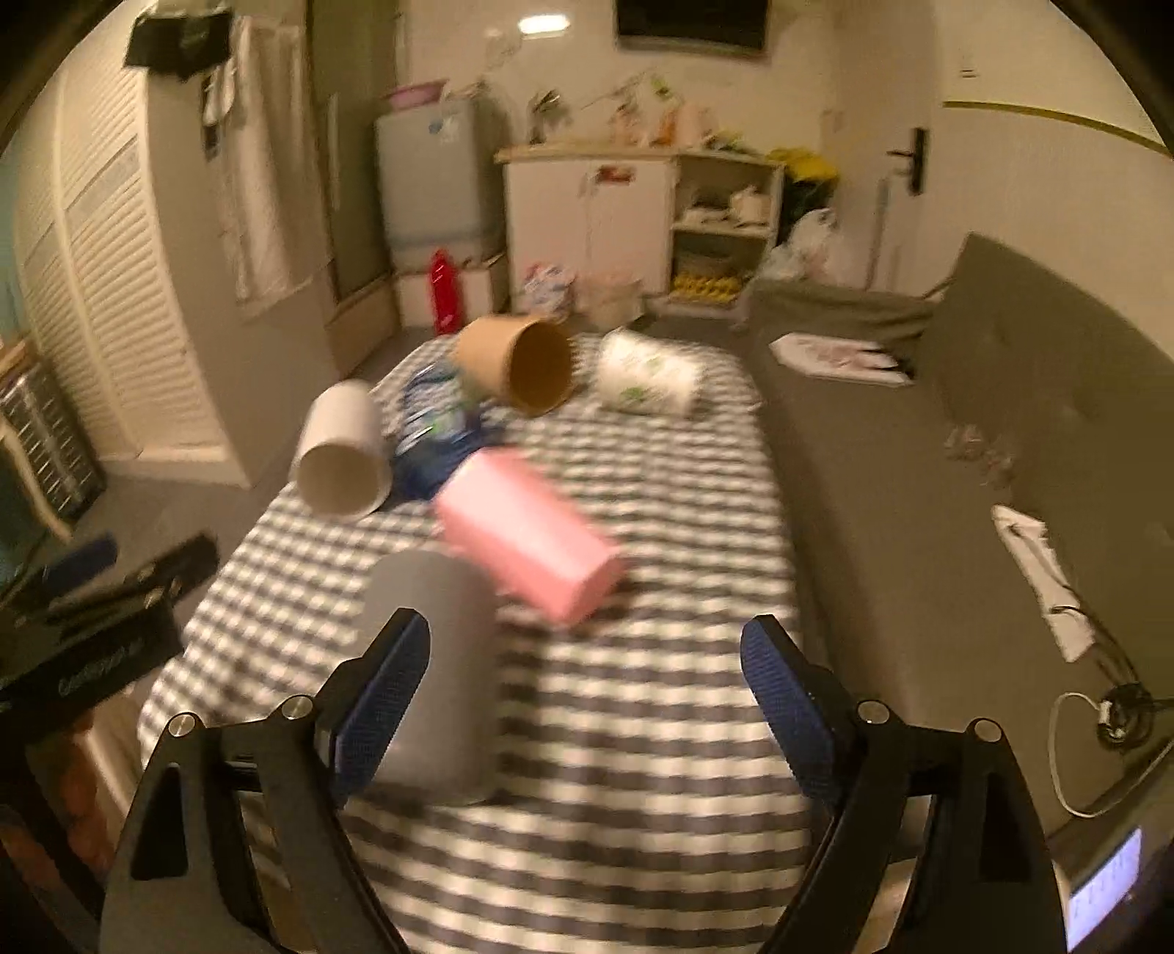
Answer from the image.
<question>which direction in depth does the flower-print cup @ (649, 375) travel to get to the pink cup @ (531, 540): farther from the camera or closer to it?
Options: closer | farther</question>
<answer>closer</answer>
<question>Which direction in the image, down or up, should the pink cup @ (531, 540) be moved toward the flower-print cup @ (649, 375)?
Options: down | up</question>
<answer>up</answer>
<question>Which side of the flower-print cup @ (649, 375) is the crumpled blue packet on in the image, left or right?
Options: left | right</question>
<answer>left</answer>
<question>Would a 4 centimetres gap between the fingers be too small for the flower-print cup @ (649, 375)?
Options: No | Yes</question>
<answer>Yes</answer>
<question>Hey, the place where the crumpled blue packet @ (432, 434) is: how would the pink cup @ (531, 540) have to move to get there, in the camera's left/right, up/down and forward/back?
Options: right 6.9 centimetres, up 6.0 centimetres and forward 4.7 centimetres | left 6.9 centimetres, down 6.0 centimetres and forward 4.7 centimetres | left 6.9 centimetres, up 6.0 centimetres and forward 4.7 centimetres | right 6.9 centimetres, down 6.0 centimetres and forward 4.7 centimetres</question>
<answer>left 6.9 centimetres, up 6.0 centimetres and forward 4.7 centimetres</answer>
